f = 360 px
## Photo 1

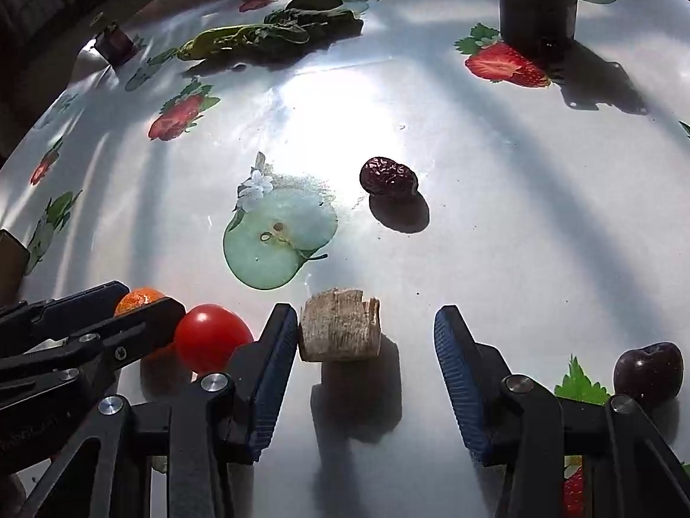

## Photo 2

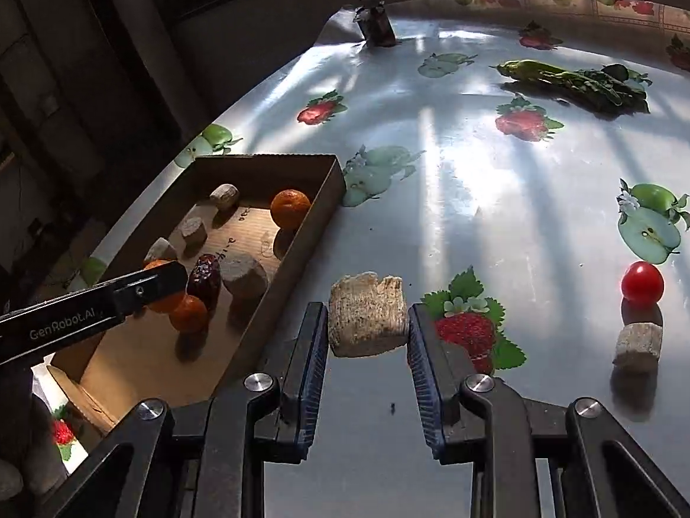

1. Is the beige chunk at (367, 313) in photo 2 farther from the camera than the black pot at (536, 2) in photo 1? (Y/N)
N
